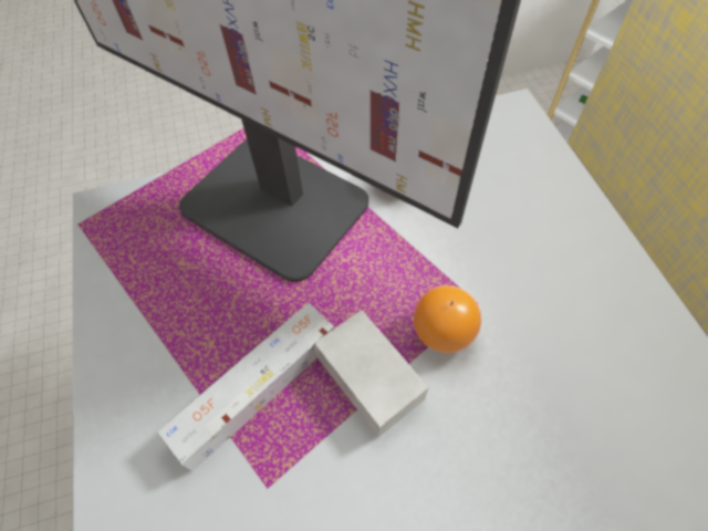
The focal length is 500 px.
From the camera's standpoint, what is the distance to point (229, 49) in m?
0.478

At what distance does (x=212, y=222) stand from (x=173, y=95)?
4.970 feet

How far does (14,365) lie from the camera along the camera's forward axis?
1.383 m

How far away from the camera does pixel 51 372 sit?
137.0cm

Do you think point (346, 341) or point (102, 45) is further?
point (102, 45)

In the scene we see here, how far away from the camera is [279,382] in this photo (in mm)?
529

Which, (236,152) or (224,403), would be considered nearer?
(224,403)

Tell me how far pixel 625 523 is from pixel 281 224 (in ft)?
1.625

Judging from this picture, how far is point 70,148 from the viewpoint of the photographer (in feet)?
5.946

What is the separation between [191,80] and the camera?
56.1cm

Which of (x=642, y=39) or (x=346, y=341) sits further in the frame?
(x=642, y=39)

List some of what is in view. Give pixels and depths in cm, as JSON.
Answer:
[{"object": "box", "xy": [371, 372], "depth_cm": 51.3}, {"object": "monitor", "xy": [326, 100], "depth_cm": 44.9}]

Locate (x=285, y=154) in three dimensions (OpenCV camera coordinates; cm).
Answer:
(-8.1, -13.2, 59.4)

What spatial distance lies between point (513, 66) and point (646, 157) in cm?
130.6

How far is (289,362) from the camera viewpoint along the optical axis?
1.722 ft

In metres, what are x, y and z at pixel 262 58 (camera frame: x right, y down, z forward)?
(-0.083, -0.189, 0.458)

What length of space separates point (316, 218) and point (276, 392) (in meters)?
0.234

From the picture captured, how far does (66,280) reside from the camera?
4.993 feet
